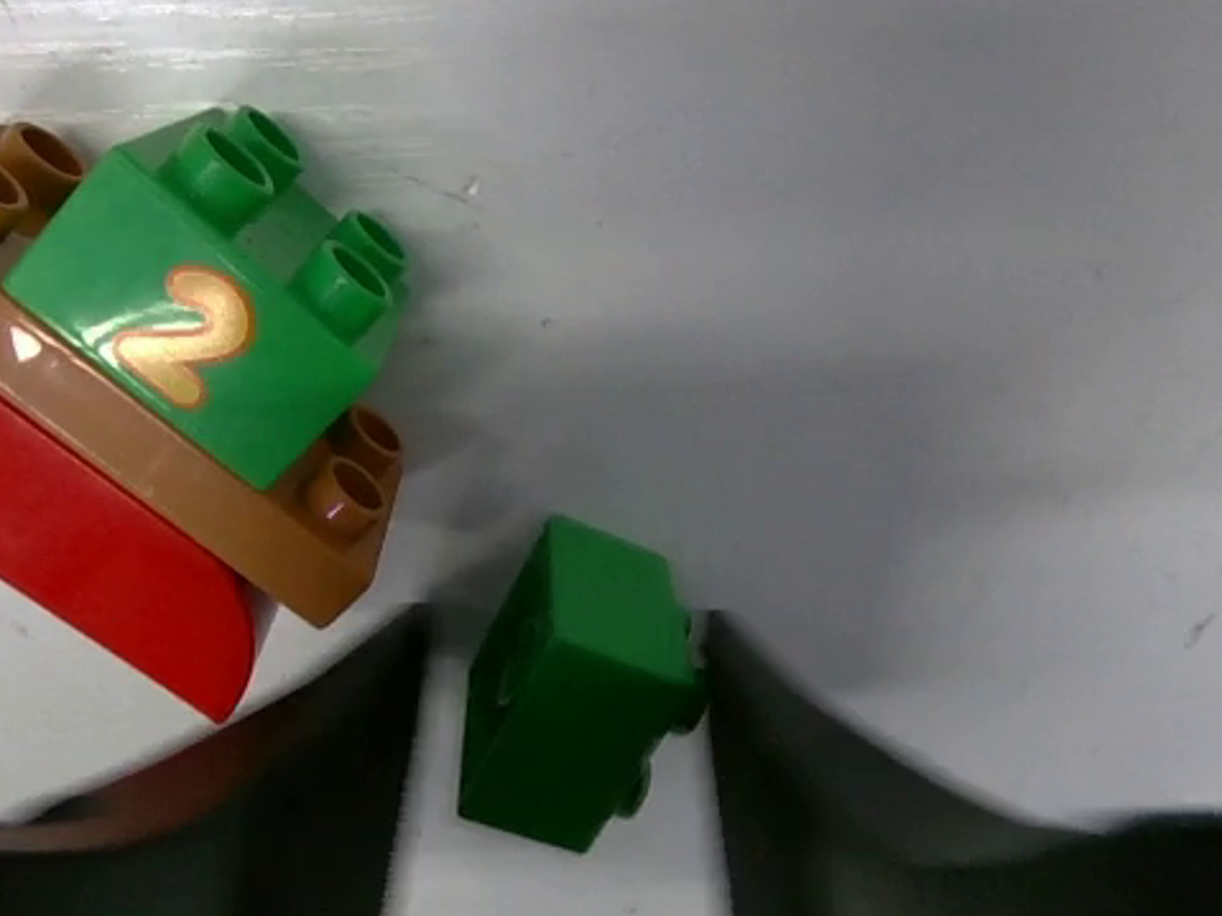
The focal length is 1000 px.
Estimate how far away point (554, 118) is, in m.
0.12
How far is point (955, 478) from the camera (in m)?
0.14
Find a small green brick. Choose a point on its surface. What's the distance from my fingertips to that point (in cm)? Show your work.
Where the fingertips would meet: pixel (559, 625), depth ≈ 14.9 cm
Small green brick: pixel (582, 667), depth ≈ 11.8 cm
Forward = object depth − fingertip depth = 11.8 − 14.9 = -3.1 cm
Right of the fingertips ≈ 0.4 cm
Down from the fingertips ≈ 0.1 cm
Straight-line distance = √(forward² + right² + down²) = √((-3.1)² + 0.4² + 0.1²) = 3.1 cm
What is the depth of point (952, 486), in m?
0.14
